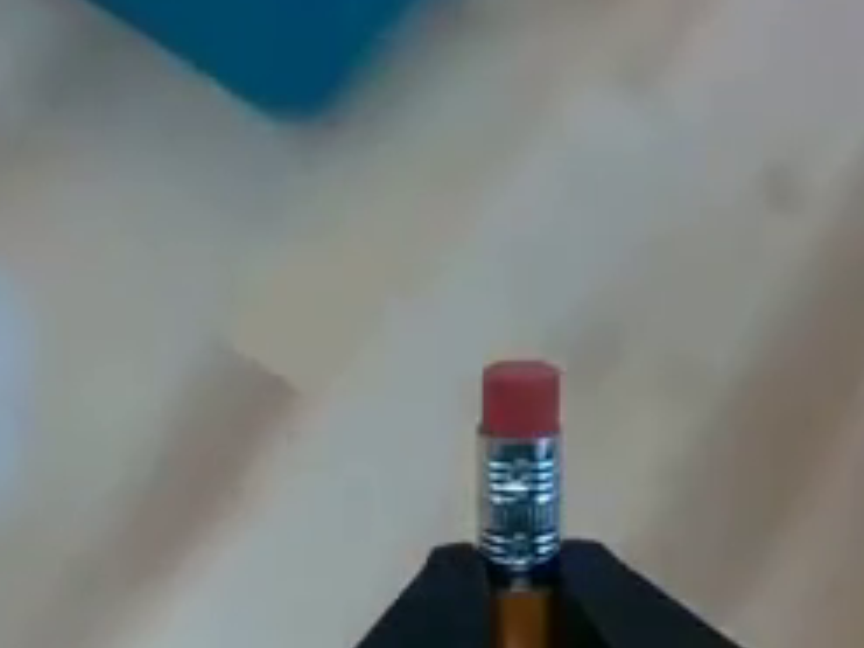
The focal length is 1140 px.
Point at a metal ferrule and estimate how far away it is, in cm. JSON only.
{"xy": [519, 495], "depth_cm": 10.5}
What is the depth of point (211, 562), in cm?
29.1
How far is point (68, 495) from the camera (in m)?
0.29
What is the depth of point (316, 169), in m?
0.34
